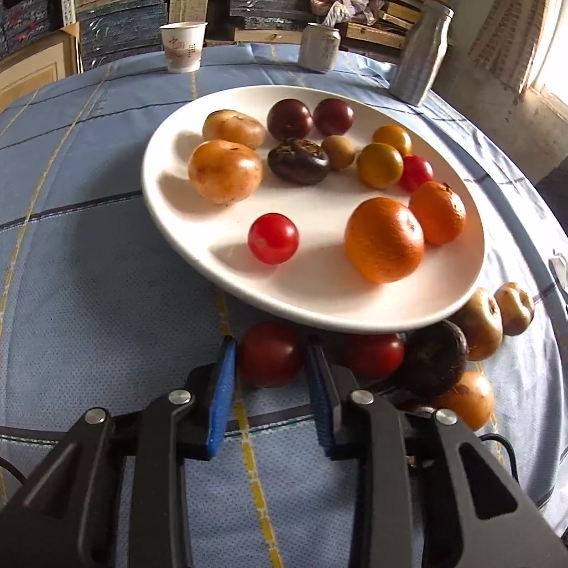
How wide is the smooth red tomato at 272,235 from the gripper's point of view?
I'd put it at 0.026 metres.
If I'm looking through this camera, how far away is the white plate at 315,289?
Looks like 0.148 metres.
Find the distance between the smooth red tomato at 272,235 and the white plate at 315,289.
Just about 0.037 metres.
